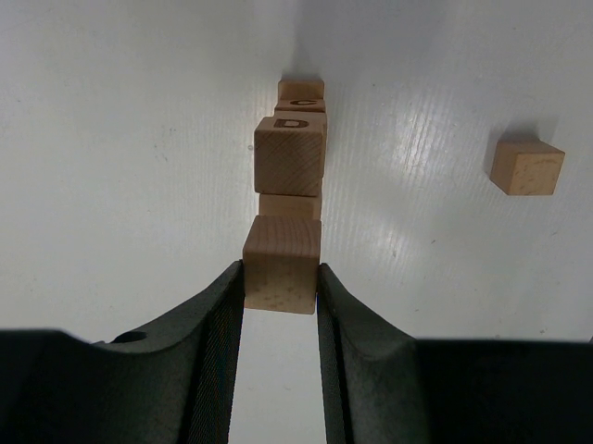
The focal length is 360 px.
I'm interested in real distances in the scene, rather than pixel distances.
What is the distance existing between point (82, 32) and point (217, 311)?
241mm

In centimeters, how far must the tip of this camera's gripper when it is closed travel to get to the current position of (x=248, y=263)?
1.5

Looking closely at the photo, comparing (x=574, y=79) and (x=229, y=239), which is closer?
(x=574, y=79)

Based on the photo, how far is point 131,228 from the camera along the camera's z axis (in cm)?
30.7

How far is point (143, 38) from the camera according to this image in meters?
0.24

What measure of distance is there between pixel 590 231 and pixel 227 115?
0.29 meters

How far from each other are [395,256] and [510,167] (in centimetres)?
10.9

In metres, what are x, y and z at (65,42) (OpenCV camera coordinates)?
(-0.155, -0.123, 0.241)

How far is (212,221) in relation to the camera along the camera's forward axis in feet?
0.98

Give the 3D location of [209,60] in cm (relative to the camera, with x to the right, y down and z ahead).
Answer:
(-5.7, -11.0, 24.1)

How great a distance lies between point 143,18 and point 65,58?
2.53 inches

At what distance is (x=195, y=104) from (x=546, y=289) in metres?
0.32

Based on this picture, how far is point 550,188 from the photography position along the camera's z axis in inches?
9.29

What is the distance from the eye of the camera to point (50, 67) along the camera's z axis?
0.25 metres

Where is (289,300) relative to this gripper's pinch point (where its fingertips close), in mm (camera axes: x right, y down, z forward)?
(4, 13, -2)

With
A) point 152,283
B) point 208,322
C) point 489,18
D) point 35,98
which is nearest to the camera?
point 208,322

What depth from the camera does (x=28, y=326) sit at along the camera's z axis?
1.216 ft

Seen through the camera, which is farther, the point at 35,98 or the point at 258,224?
the point at 35,98

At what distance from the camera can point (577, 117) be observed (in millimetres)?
242

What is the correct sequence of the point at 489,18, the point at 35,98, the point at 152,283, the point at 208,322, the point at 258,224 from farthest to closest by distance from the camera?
the point at 152,283
the point at 35,98
the point at 489,18
the point at 258,224
the point at 208,322

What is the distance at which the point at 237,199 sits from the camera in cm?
28.7

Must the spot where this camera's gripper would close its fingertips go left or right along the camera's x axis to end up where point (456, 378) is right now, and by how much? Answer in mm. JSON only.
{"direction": "right", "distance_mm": 20}

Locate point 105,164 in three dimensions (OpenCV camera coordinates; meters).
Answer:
(-0.148, -0.047, 0.281)

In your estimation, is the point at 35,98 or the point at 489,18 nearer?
the point at 489,18

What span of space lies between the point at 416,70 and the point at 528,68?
7.1 cm

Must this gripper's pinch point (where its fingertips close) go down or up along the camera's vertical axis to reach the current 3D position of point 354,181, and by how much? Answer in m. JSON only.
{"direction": "up", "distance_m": 0.050}

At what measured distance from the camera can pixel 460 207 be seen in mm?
278
